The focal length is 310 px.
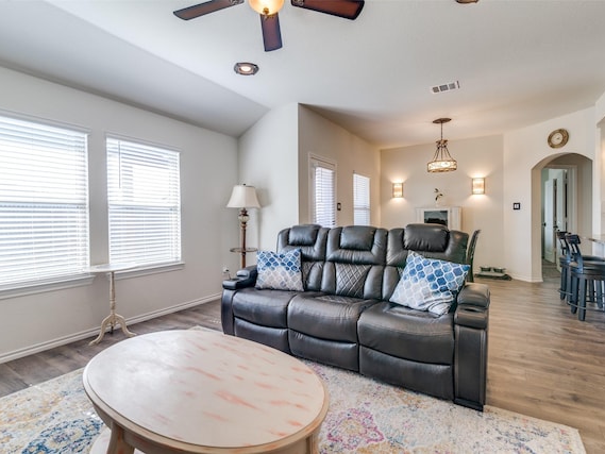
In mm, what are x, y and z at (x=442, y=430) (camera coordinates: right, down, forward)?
(794, 1156, 1825)

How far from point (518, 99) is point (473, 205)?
8.29 feet

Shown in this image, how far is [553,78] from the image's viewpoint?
3712mm

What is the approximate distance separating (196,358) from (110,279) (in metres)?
2.23

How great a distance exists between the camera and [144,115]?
12.2 ft

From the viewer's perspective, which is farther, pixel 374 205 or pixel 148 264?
pixel 374 205

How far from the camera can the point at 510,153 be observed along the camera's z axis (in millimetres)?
6000

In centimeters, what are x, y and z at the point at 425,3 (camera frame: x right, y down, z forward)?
(93, -169, 242)

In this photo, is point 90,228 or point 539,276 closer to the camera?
point 90,228

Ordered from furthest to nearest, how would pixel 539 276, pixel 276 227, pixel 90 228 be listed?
pixel 539 276, pixel 276 227, pixel 90 228

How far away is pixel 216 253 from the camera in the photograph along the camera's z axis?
471 cm

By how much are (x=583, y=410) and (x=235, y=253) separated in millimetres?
4167

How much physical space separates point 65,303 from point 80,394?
4.15ft

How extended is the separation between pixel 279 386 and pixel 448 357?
3.98ft

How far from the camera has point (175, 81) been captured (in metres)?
3.43

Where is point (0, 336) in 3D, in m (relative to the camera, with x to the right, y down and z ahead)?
(-2.61, 0.94, 2.58)

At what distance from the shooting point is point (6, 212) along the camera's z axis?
2.63 m

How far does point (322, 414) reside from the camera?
48.5 inches

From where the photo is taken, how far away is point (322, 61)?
3228 millimetres

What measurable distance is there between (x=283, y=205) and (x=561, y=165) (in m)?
5.92

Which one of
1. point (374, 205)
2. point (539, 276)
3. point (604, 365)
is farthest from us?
point (374, 205)

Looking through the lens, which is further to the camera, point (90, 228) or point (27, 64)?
point (90, 228)

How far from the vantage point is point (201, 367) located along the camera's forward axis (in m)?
1.56
